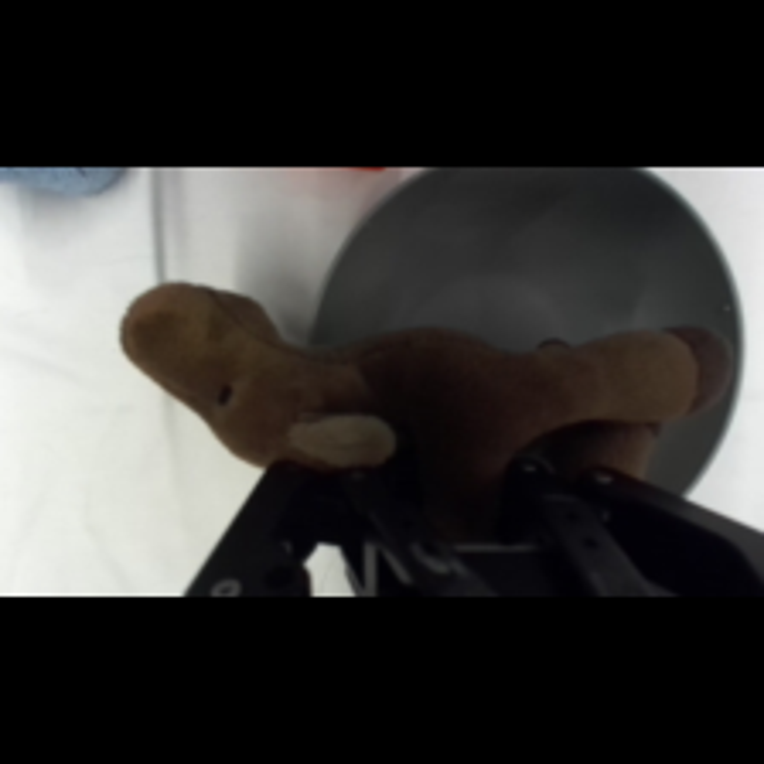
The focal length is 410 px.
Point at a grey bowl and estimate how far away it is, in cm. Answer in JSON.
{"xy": [513, 257], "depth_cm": 21.0}
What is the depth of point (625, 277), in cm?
19.7
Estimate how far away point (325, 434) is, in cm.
11.5
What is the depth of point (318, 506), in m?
0.11
